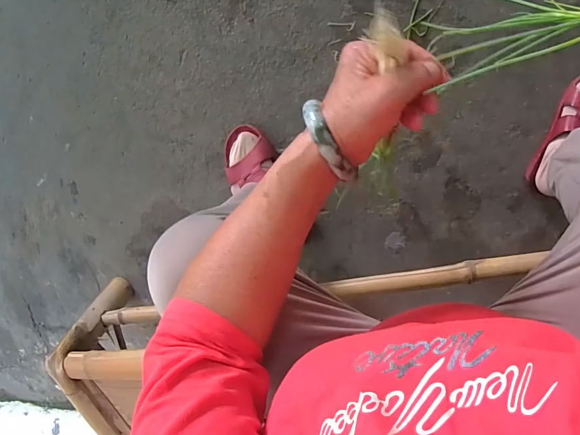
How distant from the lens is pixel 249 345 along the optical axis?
1.024 ft

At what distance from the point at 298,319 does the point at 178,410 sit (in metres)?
0.183

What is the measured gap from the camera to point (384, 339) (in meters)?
0.266

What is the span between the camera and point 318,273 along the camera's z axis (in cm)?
84.5

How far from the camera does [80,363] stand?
66.8cm

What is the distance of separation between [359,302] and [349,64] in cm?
65.7

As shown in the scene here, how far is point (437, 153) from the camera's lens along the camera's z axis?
697 mm

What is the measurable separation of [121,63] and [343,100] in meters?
0.675

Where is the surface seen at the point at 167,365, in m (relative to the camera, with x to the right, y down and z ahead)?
(-0.097, 0.104, 0.284)

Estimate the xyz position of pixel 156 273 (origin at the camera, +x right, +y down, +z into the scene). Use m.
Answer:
(-0.135, 0.051, 0.390)

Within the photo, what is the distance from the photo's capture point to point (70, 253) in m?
0.982

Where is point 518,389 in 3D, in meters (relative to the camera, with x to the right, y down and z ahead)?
(0.133, 0.103, 0.202)

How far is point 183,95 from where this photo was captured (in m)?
0.759

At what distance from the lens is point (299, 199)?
30.2cm

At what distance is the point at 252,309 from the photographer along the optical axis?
1.019 feet

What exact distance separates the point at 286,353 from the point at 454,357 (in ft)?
0.641
